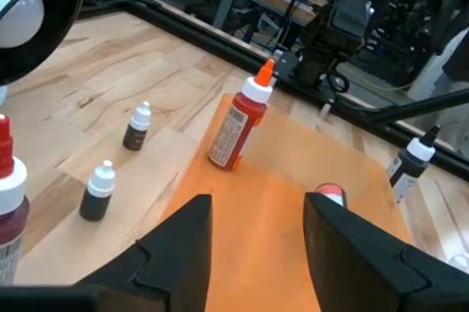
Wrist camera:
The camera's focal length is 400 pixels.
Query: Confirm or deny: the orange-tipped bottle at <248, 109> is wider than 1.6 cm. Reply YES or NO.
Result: YES.
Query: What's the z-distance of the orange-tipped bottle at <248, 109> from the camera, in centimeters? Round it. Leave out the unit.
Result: 39
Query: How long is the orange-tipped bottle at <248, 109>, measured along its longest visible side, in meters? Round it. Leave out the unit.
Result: 0.12
